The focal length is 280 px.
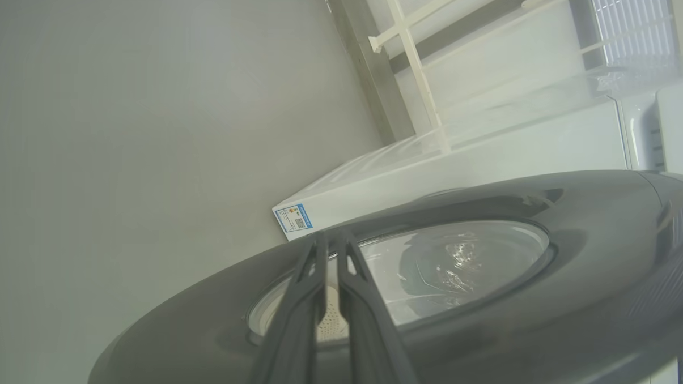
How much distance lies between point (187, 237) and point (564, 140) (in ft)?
2.213

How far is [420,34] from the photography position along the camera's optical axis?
1.014 metres

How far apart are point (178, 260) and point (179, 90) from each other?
1.251ft

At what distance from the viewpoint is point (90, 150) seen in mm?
469

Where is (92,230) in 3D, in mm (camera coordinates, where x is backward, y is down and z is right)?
(-448, 66, -419)

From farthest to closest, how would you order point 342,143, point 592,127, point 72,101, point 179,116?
point 342,143 → point 179,116 → point 72,101 → point 592,127

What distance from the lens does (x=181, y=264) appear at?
55.1 centimetres

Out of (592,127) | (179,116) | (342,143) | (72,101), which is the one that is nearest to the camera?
(592,127)

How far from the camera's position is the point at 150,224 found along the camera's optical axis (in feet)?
1.713

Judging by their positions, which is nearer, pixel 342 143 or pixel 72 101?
pixel 72 101

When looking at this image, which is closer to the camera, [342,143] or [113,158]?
[113,158]

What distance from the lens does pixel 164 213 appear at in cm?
54.7

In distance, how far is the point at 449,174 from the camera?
0.448 m

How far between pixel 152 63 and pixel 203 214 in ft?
1.155

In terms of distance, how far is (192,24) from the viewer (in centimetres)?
68.1

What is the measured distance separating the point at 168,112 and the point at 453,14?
0.953 meters

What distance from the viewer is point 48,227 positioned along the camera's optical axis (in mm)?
404

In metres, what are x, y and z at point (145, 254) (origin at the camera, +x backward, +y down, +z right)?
(-0.506, 0.116, -0.364)

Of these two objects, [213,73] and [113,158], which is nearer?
[113,158]

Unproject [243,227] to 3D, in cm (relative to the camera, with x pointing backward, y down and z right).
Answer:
(-68.6, 8.9, -24.3)

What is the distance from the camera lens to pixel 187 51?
0.654 m

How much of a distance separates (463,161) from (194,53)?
2.219 ft

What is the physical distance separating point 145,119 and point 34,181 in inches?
8.46
